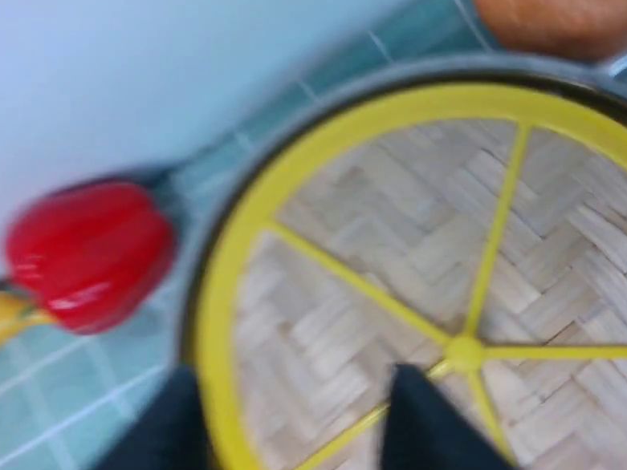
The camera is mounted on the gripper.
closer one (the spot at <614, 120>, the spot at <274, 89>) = The spot at <614, 120>
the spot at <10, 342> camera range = 16.8 inches
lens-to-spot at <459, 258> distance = 10.6 inches
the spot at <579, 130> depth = 10.7 inches
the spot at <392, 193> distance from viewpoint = 11.0 inches
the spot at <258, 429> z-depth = 11.4 inches
